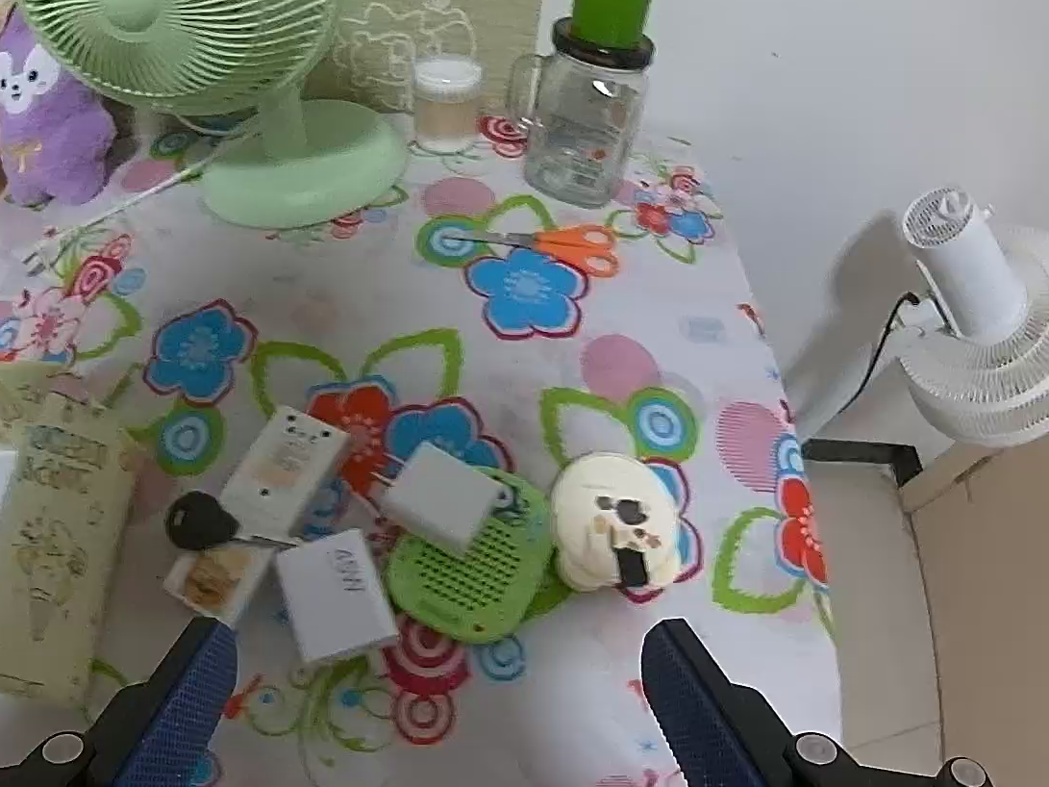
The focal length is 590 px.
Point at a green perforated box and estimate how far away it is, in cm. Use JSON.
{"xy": [477, 597], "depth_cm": 28.9}
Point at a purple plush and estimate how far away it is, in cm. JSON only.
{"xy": [55, 124], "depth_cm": 37.2}
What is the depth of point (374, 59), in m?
0.445
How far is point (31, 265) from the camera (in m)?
0.407
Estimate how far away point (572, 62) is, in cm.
32.5
